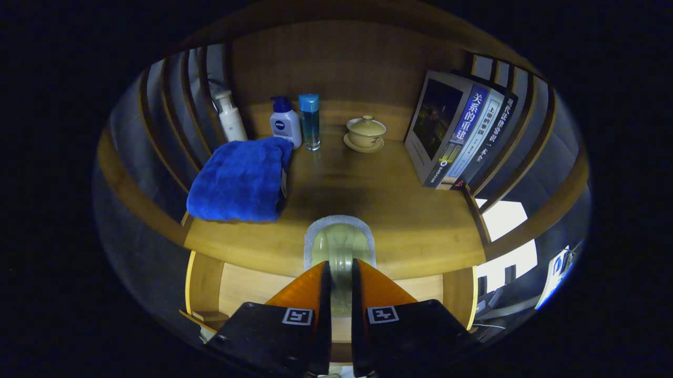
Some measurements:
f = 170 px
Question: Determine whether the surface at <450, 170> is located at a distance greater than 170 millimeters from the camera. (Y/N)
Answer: Y

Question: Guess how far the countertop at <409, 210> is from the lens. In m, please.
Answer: about 0.269 meters

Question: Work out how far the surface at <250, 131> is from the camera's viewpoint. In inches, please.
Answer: about 15.4 inches

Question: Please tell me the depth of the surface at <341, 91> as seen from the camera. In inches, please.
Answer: about 11.9 inches

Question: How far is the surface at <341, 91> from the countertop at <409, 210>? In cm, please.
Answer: about 30.7 centimeters

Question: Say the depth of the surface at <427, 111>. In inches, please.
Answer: about 10.5 inches

